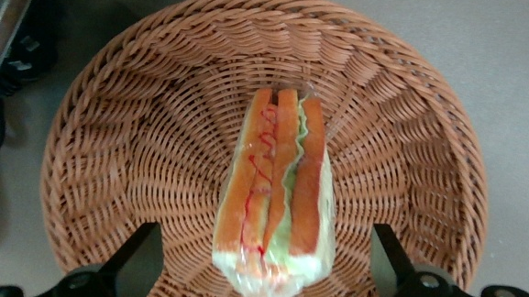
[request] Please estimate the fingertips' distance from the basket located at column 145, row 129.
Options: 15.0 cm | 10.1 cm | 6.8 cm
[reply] 15.0 cm
